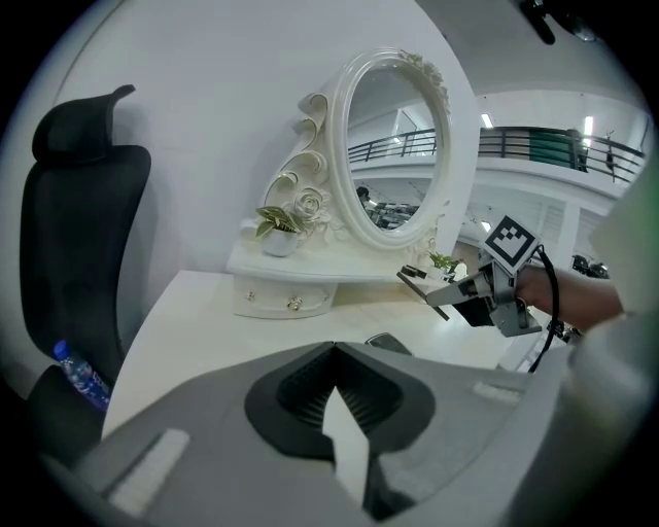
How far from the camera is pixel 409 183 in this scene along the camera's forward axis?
321.5 cm

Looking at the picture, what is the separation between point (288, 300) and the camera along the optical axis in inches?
8.98

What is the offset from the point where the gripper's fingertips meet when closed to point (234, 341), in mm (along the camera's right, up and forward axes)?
(-131, -45, 60)

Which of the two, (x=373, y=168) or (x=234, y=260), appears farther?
(x=373, y=168)

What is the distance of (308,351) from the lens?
0.296 ft

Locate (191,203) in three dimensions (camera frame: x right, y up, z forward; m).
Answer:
(-0.309, 0.138, 0.264)

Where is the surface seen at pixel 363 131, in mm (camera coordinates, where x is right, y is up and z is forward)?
(1057, 4214, 3940)

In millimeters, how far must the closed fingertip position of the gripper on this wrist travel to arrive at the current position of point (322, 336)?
141

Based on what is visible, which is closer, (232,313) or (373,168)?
(232,313)

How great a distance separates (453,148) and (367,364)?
782 millimetres

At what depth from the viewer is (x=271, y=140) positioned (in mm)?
287

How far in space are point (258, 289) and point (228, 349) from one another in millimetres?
88

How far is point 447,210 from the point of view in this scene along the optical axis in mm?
554

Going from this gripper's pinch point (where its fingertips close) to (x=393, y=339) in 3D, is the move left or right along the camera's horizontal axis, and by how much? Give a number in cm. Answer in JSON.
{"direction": "right", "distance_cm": 10.0}

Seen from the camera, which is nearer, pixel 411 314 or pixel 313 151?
pixel 313 151

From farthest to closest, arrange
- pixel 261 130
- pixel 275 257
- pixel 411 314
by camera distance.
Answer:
pixel 411 314, pixel 261 130, pixel 275 257

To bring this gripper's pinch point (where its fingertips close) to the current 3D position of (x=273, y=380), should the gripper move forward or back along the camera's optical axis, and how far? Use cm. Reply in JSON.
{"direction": "back", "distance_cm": 5.2}

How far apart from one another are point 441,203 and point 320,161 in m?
0.510

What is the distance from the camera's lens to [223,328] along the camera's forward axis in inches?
7.16

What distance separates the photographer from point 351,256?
16.54 inches

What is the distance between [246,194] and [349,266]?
0.930 feet

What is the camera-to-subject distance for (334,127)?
0.252 m

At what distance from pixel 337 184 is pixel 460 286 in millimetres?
293

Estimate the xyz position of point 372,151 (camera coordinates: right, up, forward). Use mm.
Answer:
(1263, 3424, 4001)

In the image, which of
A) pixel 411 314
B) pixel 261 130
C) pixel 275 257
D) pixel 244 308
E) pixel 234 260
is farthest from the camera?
pixel 411 314

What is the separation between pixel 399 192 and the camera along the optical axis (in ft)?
11.751

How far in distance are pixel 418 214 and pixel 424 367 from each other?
59.6 centimetres
